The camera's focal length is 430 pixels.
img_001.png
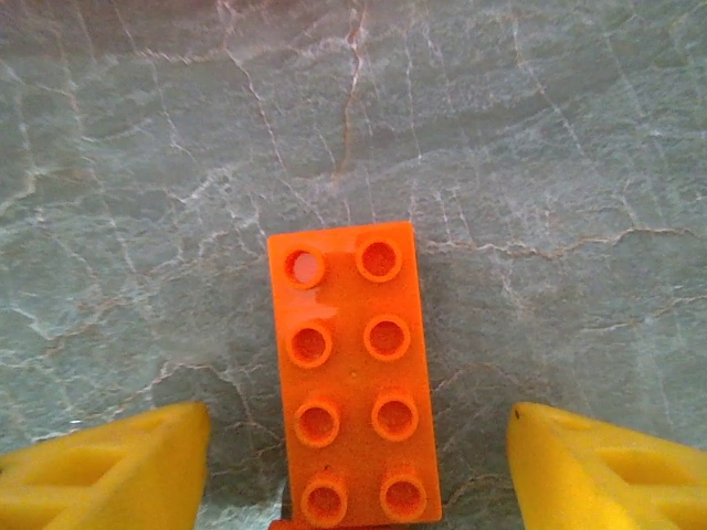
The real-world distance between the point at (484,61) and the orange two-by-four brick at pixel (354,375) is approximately 7.9 cm.
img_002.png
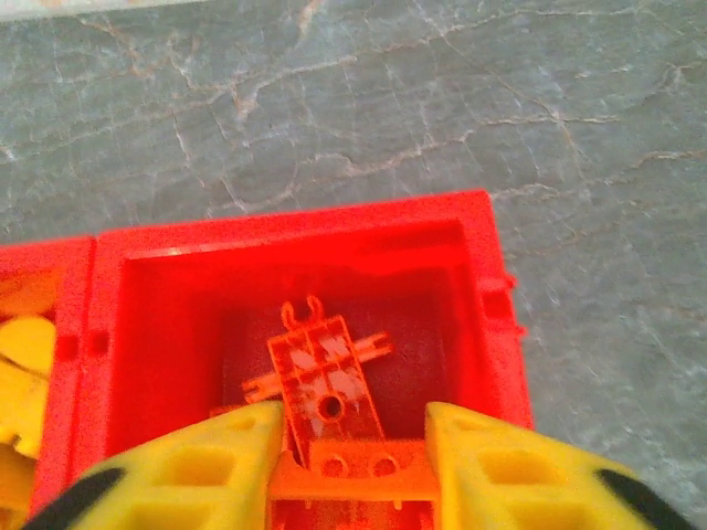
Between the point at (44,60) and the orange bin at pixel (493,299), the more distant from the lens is the point at (44,60).
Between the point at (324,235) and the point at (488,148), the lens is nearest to the point at (324,235).
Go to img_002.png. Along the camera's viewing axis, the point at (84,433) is 11.3 cm out.
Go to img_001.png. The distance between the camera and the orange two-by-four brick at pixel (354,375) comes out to 8.7 cm.
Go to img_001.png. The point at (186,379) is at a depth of 10.4 cm.
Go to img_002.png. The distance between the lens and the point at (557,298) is 19.2 cm.
